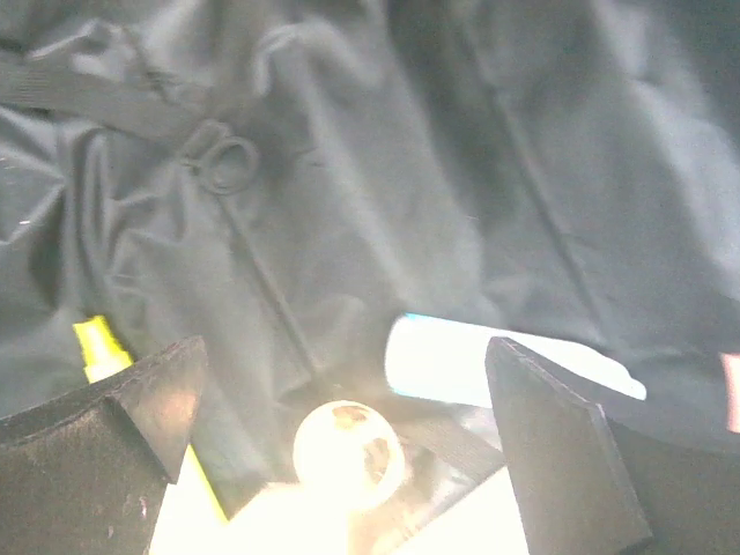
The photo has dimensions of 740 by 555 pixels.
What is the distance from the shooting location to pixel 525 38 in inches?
10.54

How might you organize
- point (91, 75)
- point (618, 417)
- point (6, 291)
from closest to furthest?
1. point (618, 417)
2. point (6, 291)
3. point (91, 75)

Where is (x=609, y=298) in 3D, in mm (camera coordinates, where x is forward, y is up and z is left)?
(303, -13, -142)

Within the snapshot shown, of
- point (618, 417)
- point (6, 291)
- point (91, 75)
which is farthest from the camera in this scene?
point (91, 75)

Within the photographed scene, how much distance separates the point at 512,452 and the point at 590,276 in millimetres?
207

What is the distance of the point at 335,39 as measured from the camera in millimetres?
300

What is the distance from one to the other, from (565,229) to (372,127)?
0.130m

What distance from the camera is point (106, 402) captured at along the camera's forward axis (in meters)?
0.090

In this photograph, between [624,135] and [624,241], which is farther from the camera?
[624,241]

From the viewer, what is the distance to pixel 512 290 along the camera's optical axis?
1.122 ft

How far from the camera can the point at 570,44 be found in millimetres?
257

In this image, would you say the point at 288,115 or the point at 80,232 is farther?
the point at 288,115

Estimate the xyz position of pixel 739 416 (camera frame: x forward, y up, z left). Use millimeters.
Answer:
(273, -75, -198)

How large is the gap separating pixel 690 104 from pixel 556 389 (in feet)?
0.693

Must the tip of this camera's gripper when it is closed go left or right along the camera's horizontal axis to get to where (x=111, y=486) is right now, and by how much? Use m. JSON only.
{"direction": "left", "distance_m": 0.040}

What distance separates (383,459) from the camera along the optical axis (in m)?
0.268

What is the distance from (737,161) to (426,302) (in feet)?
0.583

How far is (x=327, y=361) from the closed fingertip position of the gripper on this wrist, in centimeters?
17.9

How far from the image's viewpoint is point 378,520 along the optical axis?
0.298 metres

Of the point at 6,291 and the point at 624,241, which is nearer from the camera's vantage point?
the point at 6,291

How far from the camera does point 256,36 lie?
0.971 ft

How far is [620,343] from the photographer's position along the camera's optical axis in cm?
30.8

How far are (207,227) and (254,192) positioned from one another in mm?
36

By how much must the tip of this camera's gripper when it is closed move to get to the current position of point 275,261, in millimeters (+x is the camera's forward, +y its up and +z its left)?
(155, 30, 50)

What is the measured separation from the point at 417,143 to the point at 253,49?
11.3 cm

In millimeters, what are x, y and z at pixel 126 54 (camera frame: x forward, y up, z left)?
(281, 128, 140)

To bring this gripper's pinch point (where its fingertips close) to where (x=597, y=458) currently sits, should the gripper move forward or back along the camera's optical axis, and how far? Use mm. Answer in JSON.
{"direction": "back", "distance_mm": 65}
